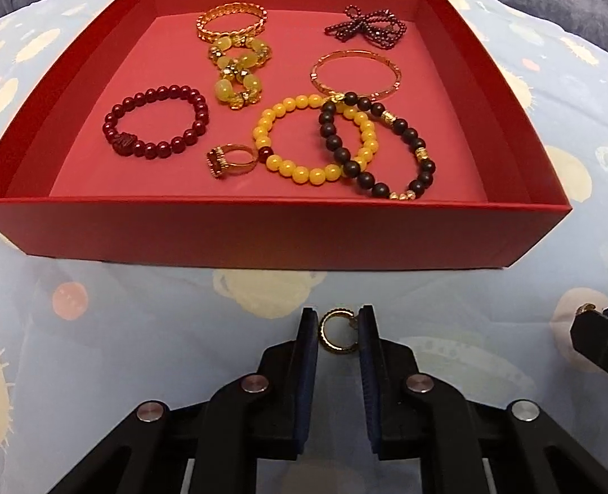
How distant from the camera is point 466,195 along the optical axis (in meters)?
0.158

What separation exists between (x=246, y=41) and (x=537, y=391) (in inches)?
10.57

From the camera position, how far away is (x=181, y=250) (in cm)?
12.4

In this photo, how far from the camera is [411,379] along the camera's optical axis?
0.255ft

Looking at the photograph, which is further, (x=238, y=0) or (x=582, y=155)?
(x=238, y=0)

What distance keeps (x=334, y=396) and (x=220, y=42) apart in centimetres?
22.7

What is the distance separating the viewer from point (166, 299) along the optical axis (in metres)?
0.132

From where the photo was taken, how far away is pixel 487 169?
15.6 centimetres

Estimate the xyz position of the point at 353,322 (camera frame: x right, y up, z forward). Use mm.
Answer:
(19, -29, 131)

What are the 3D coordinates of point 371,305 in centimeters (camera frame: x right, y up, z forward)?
(2.6, -2.3, 13.4)

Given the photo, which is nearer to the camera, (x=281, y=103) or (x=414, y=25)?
(x=281, y=103)

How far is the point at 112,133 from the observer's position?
165 mm

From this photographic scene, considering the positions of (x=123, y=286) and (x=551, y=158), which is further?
(x=551, y=158)

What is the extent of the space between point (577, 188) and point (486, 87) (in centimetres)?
9.4

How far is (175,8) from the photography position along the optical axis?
236mm

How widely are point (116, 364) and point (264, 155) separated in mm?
114

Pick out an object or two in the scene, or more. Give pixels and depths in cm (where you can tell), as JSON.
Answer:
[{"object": "small gold ring", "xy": [336, 333]}, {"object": "dark red bead bracelet", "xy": [156, 122]}, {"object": "yellow bead bracelet", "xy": [314, 138]}, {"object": "red tray", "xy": [269, 228], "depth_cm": 10.8}, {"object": "beaded bow", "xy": [365, 25], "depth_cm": 22.1}]

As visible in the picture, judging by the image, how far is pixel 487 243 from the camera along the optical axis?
0.117m
